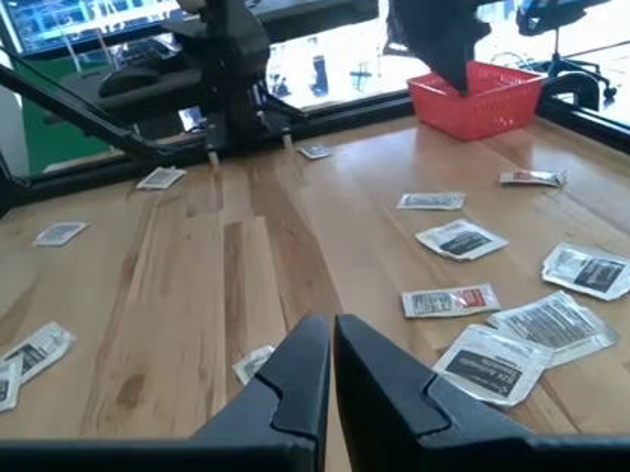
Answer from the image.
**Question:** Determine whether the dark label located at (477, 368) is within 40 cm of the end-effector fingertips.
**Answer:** Yep.

